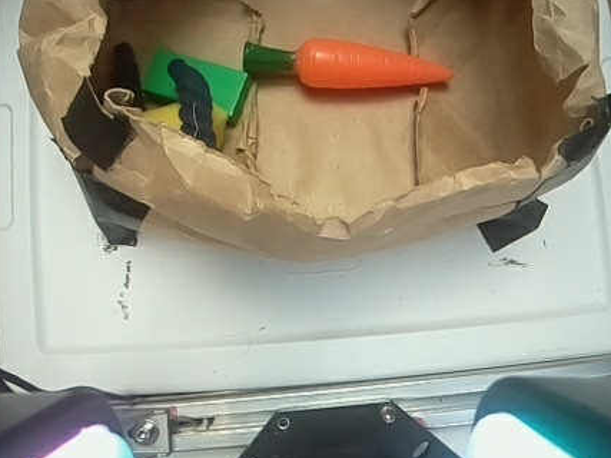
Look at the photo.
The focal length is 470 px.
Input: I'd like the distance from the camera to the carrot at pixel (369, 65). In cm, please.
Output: Roughly 28.3 cm.
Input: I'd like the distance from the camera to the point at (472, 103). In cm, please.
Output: Roughly 30.0 cm.
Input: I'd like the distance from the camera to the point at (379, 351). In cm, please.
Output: Roughly 28.2 cm.
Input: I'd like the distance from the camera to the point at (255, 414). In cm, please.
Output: Roughly 27.5 cm.
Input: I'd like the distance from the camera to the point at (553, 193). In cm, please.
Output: Roughly 29.9 cm.
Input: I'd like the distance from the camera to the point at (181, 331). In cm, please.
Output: Roughly 28.2 cm.
